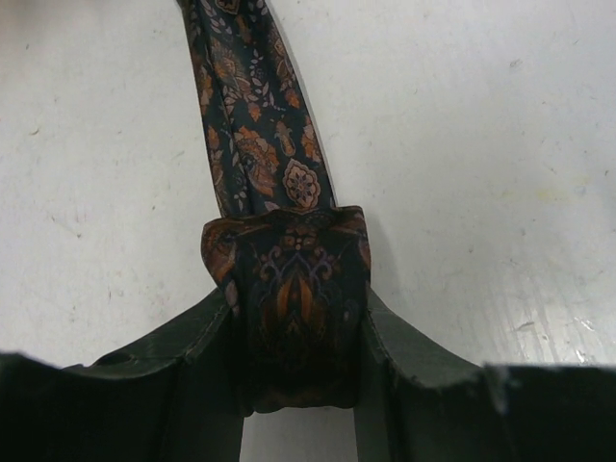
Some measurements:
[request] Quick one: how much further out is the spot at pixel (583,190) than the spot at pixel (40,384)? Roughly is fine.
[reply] Roughly 10 centimeters.
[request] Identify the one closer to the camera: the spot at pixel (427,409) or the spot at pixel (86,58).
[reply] The spot at pixel (427,409).
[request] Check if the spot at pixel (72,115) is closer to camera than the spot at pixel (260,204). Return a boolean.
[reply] False
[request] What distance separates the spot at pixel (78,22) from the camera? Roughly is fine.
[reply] Roughly 22 centimeters.
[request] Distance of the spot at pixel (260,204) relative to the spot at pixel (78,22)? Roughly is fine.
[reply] Roughly 15 centimeters.
